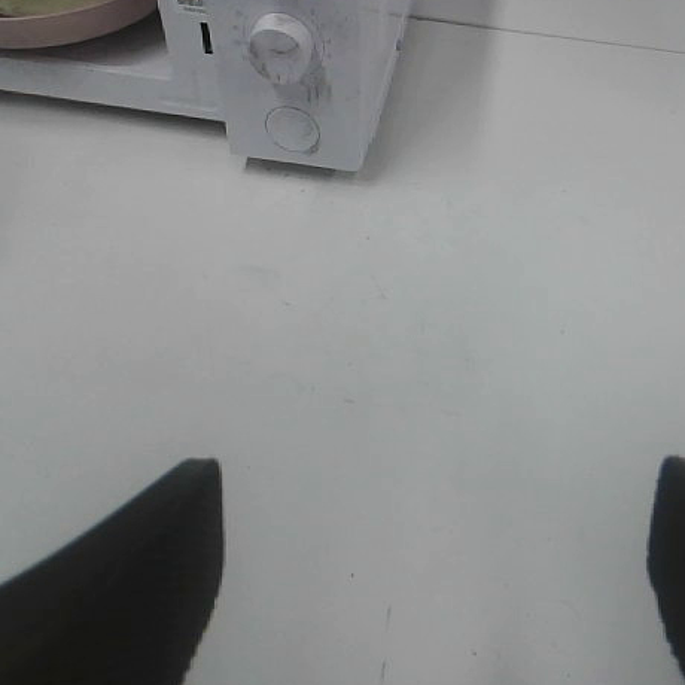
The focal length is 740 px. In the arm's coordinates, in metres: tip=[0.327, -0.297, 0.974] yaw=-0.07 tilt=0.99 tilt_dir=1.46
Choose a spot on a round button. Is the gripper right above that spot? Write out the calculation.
Round button: at (294, 130)
Spot straight below the gripper: below the picture
Gap right in the picture ≈ -0.077 m
Gap up in the picture ≈ 0.346 m
Picture right, in the arm's axes = (cos(yaw), sin(yaw)) = (cos(-0.07), sin(-0.07)) = (0.998, -0.070)
Picture up, in the arm's axes = (-sin(yaw), cos(yaw)) = (0.070, 0.998)
Move = gap right × picture right + gap up × picture up = -0.077 × (0.998, -0.070) + 0.346 × (0.070, 0.998) = (-0.053, 0.351) m
Target = tip + move = (0.327, -0.297) + (-0.053, 0.351) = (0.274, 0.054) m
Length of the move = √((-0.053)² + 0.351²) = 0.355 m
Lined up (within 0.02 m)? 0.355 ≥ 0.02, so no
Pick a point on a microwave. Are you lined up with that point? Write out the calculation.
Microwave: at (289, 67)
Spot straight below the gripper: below the picture
Gap right in the picture ≈ -0.074 m
Gap up in the picture ≈ 0.334 m
Picture right, in the arm's axes = (cos(yaw), sin(yaw)) = (cos(-0.07), sin(-0.07)) = (0.998, -0.070)
Picture up, in the arm's axes = (-sin(yaw), cos(yaw)) = (0.070, 0.998)
Move = gap right × picture right + gap up × picture up = -0.074 × (0.998, -0.070) + 0.334 × (0.070, 0.998) = (-0.050, 0.339) m
Target = tip + move = (0.327, -0.297) + (-0.050, 0.339) = (0.277, 0.042) m
Length of the move = √((-0.050)² + 0.339²) = 0.343 m
Lined up (within 0.02 m)? 0.343 ≥ 0.02, so no
